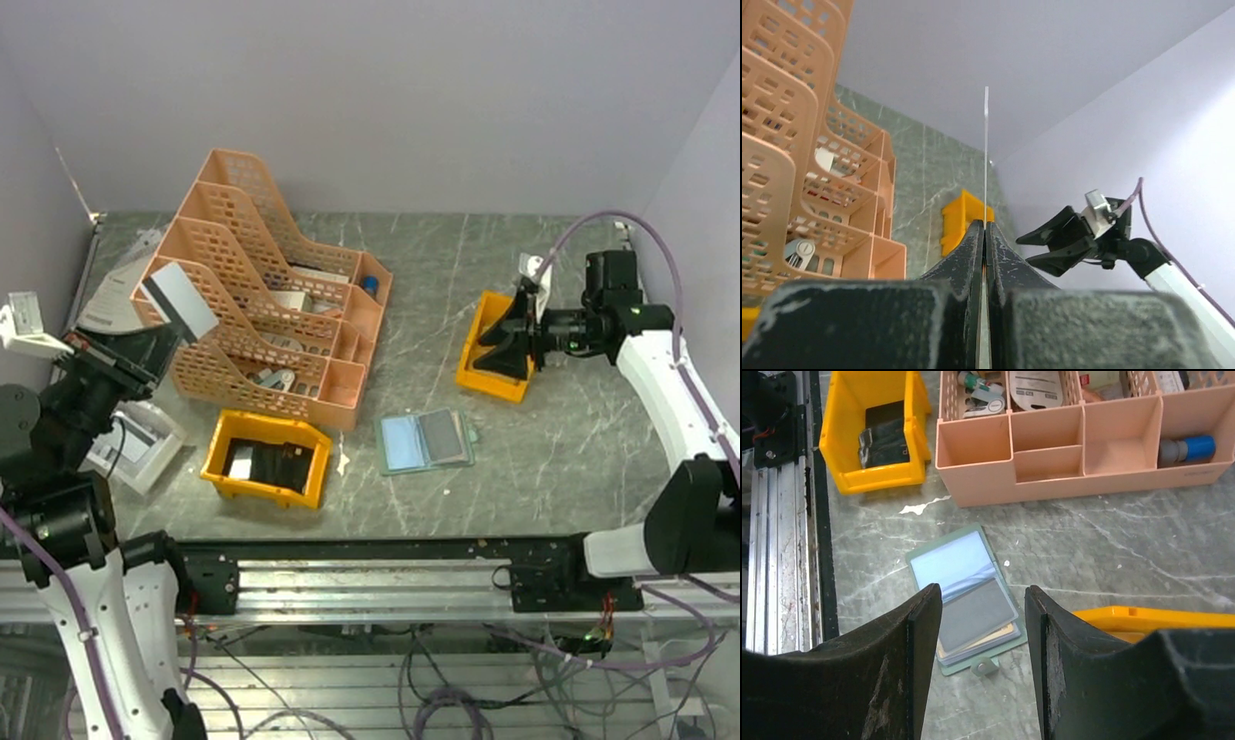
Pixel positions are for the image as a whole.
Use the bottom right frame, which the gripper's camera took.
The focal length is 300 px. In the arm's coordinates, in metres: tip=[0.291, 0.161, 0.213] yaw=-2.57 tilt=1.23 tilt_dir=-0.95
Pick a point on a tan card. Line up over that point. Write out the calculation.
Tan card: at (973, 644)
Spot straight below the gripper: (1016, 628)
Gap right in the picture ≈ -0.046 m
Gap up in the picture ≈ -0.017 m
Picture right, in the arm's axes = (cos(yaw), sin(yaw)) = (cos(-2.57), sin(-2.57)) = (-0.841, -0.541)
Picture up, in the arm's axes = (-sin(yaw), cos(yaw)) = (0.541, -0.841)
Move = gap right × picture right + gap up × picture up = -0.046 × (-0.841, -0.541) + (-0.017) × (0.541, -0.841) = (0.029, 0.039) m
Goal = tip + move = (0.291, 0.161) + (0.029, 0.039) = (0.320, 0.200) m
Length of the move = √(0.029² + 0.039²) = 0.049 m
Lined up before moving (within 0.02 m)? 0.049 ≥ 0.02, so no
